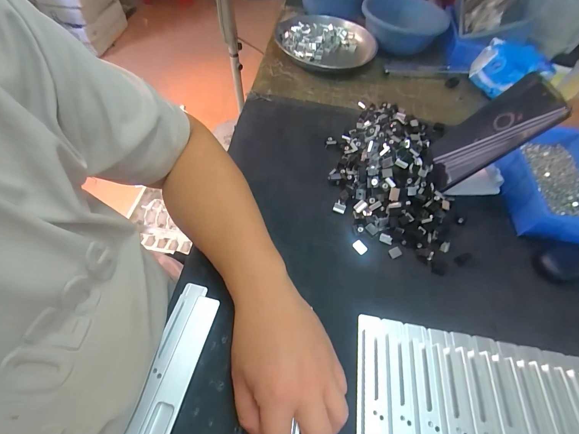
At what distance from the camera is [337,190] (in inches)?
16.70

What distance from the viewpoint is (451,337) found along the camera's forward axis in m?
0.318

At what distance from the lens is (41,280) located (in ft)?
0.628

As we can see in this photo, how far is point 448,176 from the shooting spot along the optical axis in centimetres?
40.4

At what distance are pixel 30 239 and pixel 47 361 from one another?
96mm

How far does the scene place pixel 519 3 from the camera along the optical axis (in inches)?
25.28

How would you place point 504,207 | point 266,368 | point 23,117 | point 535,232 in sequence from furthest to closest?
point 504,207
point 535,232
point 266,368
point 23,117

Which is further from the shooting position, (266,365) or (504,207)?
(504,207)

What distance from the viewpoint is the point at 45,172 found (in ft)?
0.630

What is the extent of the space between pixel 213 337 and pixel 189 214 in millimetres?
141

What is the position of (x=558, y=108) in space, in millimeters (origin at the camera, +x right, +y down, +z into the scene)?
(306, -123, 321)

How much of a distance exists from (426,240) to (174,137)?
338 millimetres

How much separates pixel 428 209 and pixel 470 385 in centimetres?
21.4

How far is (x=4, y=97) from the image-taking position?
16.7cm

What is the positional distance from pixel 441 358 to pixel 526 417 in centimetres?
8.6

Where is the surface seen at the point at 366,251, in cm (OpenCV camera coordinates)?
(10.1, 4.5, 37.2)

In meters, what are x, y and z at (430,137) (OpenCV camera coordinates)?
(0.250, -0.142, 0.502)

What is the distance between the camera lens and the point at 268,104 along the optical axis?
1.768 ft

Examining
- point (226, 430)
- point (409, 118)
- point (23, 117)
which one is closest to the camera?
point (23, 117)

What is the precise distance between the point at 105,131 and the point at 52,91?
0.181 feet

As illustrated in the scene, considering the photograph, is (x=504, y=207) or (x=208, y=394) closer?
(x=208, y=394)

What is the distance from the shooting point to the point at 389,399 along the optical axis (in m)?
0.271

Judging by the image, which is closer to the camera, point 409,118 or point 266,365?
point 266,365
